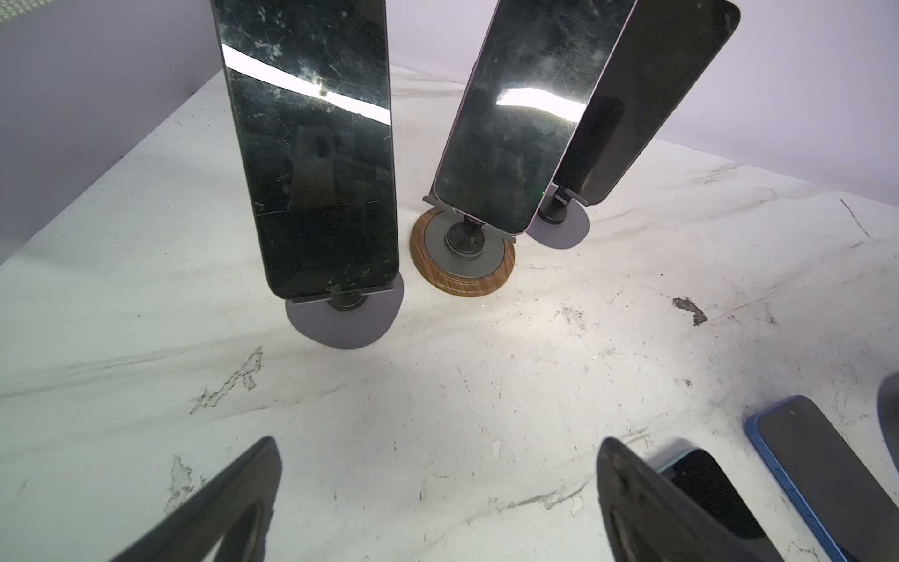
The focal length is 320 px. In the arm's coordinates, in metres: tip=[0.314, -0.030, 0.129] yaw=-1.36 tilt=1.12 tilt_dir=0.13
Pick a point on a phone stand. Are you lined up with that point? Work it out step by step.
Phone stand: pixel (344, 321)
Going straight down, the gripper lands at: (406, 494)
Error right in the picture ≈ -0.050 m
Error up in the picture ≈ 0.099 m
Picture right, in the arm's axes = (cos(yaw), sin(yaw)) = (cos(-1.36), sin(-1.36)) = (0.209, -0.978)
Picture up, in the arm's axes = (-sin(yaw), cos(yaw)) = (0.978, 0.209)
Move = error right · picture right + error up · picture up = -0.050 · (0.209, -0.978) + 0.099 · (0.978, 0.209) = (0.086, 0.070) m
New position = tip + move = (0.314, -0.030) + (0.086, 0.070) = (0.400, 0.040) m
Length of the move = √(0.086² + 0.070²) = 0.111 m
Lined up (within 0.02 m)? 0.111 ≥ 0.02, so no
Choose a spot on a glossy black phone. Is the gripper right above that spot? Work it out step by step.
Glossy black phone: pixel (550, 40)
Going straight down, the gripper lands at: (406, 494)
Error right in the picture ≈ 0.058 m
Error up in the picture ≈ 0.193 m
Picture right, in the arm's axes = (cos(yaw), sin(yaw)) = (cos(-1.36), sin(-1.36)) = (0.209, -0.978)
Picture up, in the arm's axes = (-sin(yaw), cos(yaw)) = (0.978, 0.209)
Move = error right · picture right + error up · picture up = 0.058 · (0.209, -0.978) + 0.193 · (0.978, 0.209) = (0.201, -0.016) m
New position = tip + move = (0.314, -0.030) + (0.201, -0.016) = (0.515, -0.046) m
Length of the move = √(0.201² + (-0.016)²) = 0.202 m
Lined up (within 0.02 m)? 0.202 ≥ 0.02, so no
